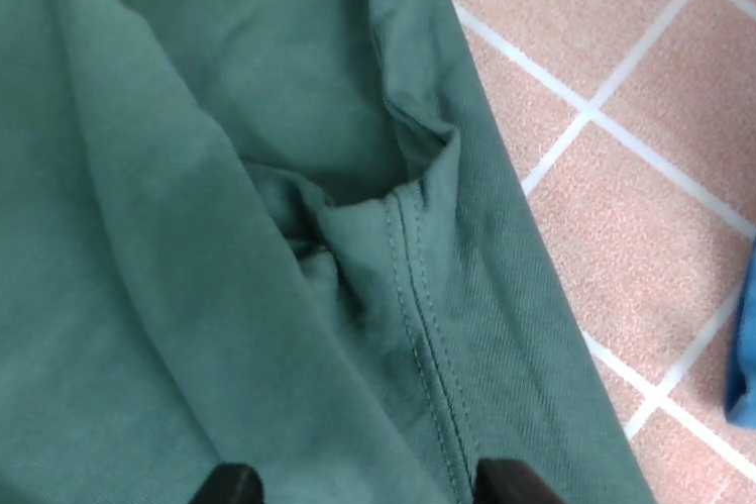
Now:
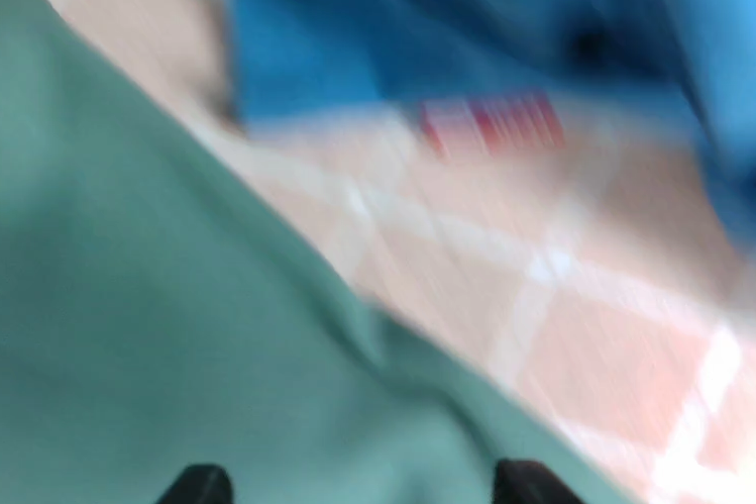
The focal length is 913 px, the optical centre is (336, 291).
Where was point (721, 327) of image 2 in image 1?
out of view
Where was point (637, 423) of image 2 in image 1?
out of view
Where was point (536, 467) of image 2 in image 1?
on the gripper
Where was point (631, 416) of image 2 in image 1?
out of view
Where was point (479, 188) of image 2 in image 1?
out of view
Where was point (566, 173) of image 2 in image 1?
out of view
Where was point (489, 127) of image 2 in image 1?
out of view
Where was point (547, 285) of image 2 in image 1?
out of view
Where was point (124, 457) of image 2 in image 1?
out of view
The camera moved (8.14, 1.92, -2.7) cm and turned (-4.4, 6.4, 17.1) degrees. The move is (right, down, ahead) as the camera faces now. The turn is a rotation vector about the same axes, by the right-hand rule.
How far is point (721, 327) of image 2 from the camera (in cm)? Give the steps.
Same point in image 1: out of view, so can't triangulate
Depth by eye ≈ 21.8 cm
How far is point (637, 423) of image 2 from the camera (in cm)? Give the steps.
Same point in image 1: out of view, so can't triangulate
Depth by eye ≈ 21.6 cm
